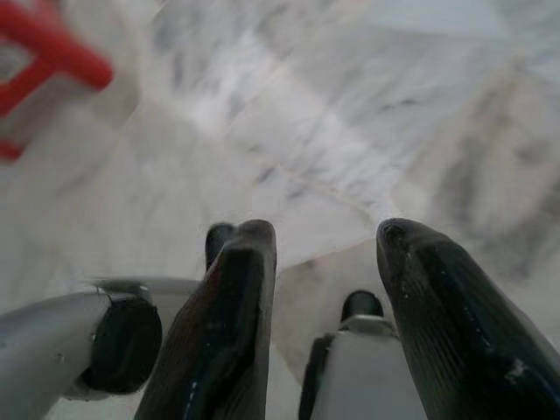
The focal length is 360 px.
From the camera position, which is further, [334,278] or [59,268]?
[59,268]

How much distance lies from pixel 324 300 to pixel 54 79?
834 mm

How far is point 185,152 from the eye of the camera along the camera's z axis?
732mm

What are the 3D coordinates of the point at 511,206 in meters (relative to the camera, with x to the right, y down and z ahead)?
(0.401, -0.005, 0.608)

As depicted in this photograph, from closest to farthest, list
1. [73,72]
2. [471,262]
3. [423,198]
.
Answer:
[471,262], [423,198], [73,72]

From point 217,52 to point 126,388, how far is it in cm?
64.7

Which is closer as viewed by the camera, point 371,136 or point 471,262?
point 471,262

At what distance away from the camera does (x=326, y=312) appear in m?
0.649

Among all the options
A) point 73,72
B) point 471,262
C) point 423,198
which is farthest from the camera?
point 73,72

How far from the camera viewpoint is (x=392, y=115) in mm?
650

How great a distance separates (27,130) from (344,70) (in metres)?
0.784

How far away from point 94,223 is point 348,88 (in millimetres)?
636

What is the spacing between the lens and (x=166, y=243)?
0.741 meters

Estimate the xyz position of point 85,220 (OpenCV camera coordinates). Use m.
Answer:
(-0.456, 0.028, 0.830)

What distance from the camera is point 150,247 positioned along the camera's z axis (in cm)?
75.7

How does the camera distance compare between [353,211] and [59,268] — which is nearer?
[353,211]

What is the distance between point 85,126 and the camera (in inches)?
33.42

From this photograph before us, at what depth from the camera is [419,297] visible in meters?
0.070

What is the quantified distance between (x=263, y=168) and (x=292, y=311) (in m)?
0.276

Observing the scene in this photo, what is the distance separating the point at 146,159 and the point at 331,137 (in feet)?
1.339

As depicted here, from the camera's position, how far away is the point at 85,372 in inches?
10.40

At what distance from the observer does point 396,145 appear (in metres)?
0.646

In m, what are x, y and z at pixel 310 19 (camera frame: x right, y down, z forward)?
(0.061, -0.372, 0.691)
